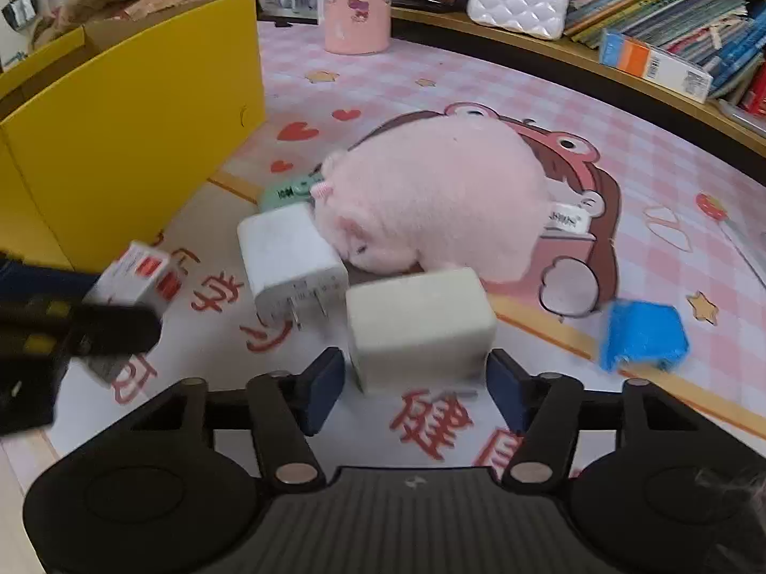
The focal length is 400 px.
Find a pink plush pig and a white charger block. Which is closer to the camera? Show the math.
Pink plush pig: at (444, 191), depth ≈ 16.8 cm
White charger block: at (426, 328), depth ≈ 12.9 cm
Comparison: 12.9 < 16.8
Closer: white charger block
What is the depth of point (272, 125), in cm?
32.0
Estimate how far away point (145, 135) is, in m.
0.187
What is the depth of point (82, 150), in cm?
14.3
